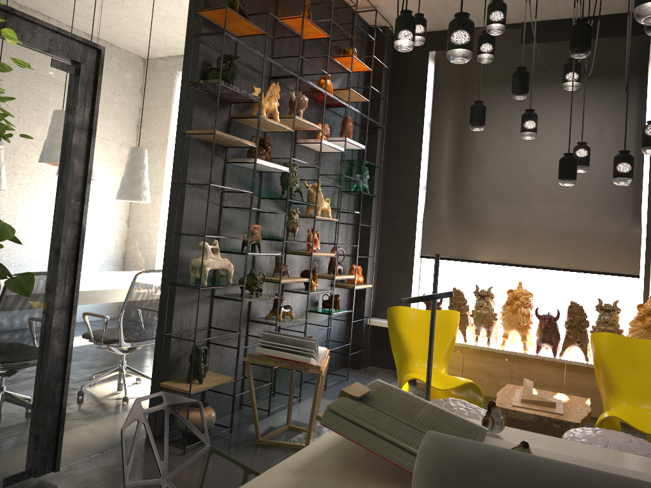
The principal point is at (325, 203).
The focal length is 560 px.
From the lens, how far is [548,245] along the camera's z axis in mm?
5778

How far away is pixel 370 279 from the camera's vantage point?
21.1 ft

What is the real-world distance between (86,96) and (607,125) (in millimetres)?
4855

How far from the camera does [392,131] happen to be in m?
6.67

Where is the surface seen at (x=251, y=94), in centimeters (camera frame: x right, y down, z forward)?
(-53, -78, 403)

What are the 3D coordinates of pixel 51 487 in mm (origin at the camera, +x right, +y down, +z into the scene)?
(-1461, 1512, 2995)

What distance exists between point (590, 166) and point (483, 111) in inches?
76.2

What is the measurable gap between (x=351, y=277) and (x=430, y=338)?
3714 mm

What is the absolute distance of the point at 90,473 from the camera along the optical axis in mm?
3189

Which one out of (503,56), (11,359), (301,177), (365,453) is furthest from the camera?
(503,56)

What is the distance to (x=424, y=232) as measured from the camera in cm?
638

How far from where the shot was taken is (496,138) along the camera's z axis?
20.0ft

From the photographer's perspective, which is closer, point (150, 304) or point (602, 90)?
point (150, 304)

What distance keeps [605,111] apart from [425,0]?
2.13 m

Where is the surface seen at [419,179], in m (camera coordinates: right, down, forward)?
(1.09, -0.27, 6.46)

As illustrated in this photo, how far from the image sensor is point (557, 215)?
577cm

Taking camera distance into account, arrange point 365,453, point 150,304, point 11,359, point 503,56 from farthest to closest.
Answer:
point 503,56
point 150,304
point 11,359
point 365,453

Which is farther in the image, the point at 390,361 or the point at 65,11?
the point at 390,361

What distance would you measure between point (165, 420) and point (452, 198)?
4.76 metres

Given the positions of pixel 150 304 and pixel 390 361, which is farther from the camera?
pixel 390 361

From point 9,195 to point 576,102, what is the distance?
205 inches

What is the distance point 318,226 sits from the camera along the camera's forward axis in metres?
5.61

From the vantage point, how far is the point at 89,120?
10.5 ft
